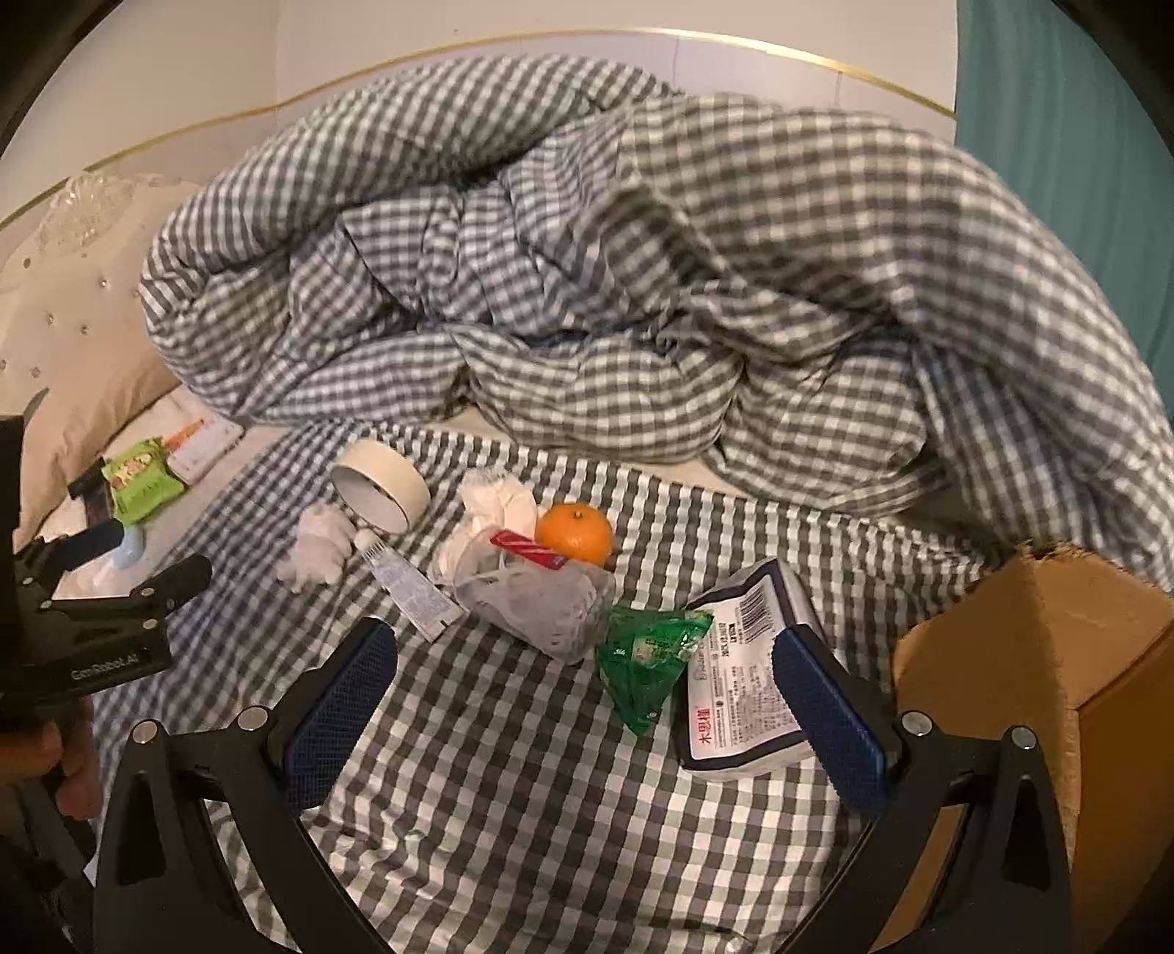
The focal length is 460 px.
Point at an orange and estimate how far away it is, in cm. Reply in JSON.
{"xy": [577, 531], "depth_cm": 30.9}
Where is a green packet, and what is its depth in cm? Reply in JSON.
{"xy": [646, 650], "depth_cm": 24.6}
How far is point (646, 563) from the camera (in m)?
0.331
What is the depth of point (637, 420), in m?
0.376
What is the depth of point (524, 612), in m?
0.270
